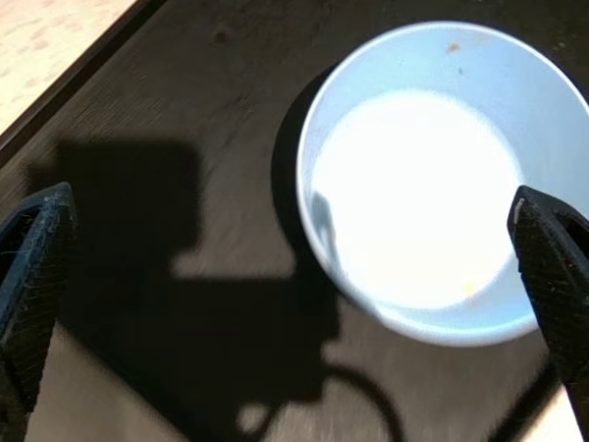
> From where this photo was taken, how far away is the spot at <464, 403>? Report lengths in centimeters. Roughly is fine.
Somewhere near 28 cm.
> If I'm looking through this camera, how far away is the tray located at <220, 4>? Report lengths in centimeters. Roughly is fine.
Close to 29 cm.
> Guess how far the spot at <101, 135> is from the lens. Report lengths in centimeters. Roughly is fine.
It's about 27 cm away.
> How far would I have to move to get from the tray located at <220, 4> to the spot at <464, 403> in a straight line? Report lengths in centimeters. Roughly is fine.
Best guess: 21 cm.
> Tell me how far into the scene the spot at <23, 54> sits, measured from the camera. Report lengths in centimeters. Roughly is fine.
Somewhere near 28 cm.
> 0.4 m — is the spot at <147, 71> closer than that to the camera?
Yes
